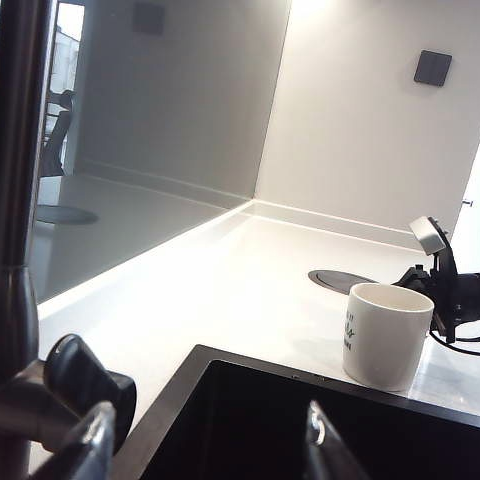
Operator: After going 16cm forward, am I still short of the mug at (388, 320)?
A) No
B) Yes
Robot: B
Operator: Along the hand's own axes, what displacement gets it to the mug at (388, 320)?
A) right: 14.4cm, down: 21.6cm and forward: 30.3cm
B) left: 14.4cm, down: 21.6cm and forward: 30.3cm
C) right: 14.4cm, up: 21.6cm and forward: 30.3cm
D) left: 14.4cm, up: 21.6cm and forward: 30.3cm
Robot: A
